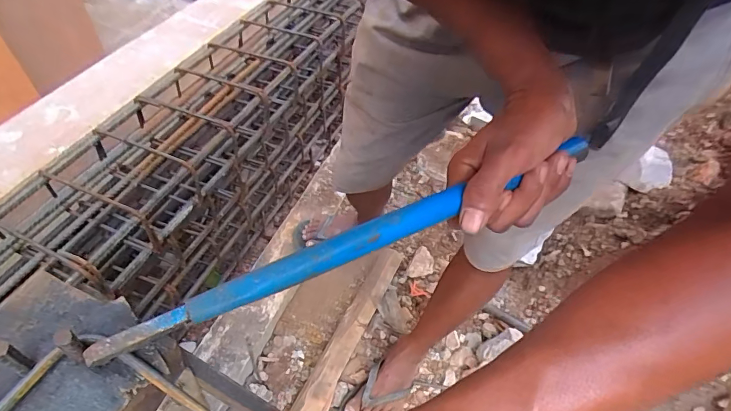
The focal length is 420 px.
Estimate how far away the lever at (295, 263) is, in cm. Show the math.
Endpoints: (84, 358), (463, 196)
Real span ≈ 30.1 cm
Span in pixels = √((463 − 84)² + (358 − 196)²) = 412 px
Depth = focal length × real span / span in pixels = 420 × 30.1 / 412 = 30.7 cm
